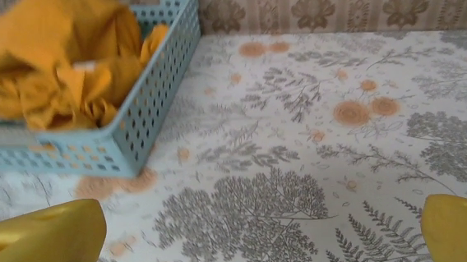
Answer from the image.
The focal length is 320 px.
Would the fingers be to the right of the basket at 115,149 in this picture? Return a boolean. True
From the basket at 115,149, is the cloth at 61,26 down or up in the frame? up
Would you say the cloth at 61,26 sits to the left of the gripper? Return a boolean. True
